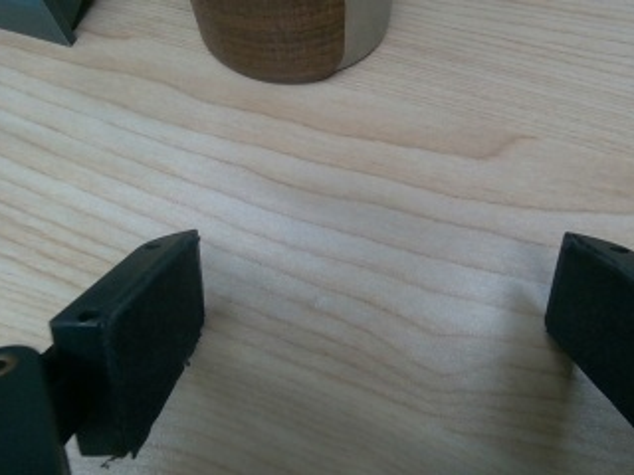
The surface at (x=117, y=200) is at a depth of 11.9 centimetres.
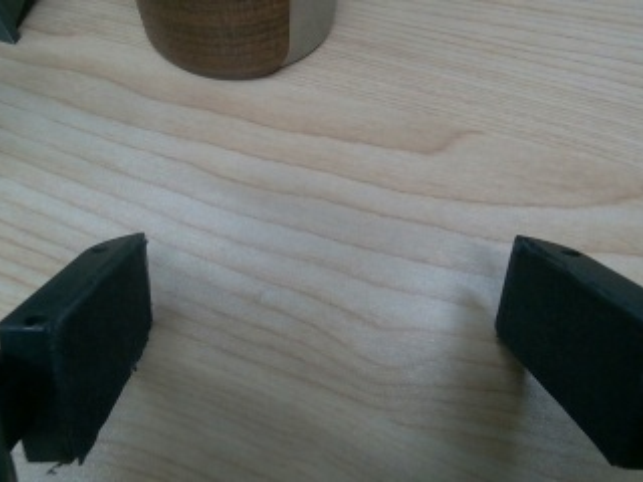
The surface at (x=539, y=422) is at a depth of 9.6 centimetres.
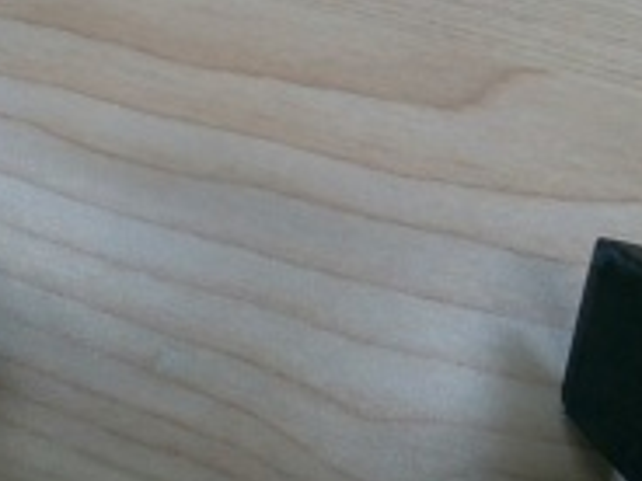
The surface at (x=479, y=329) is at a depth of 11.1 centimetres.
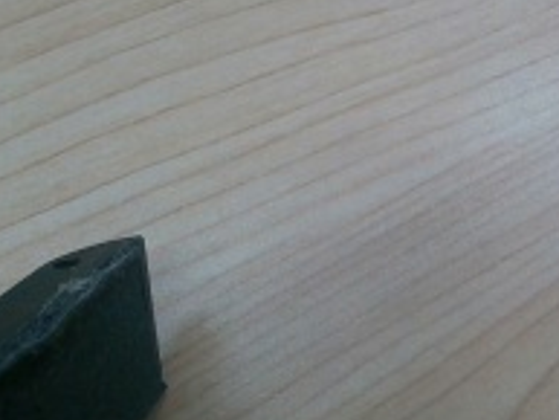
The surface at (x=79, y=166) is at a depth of 12.3 centimetres.
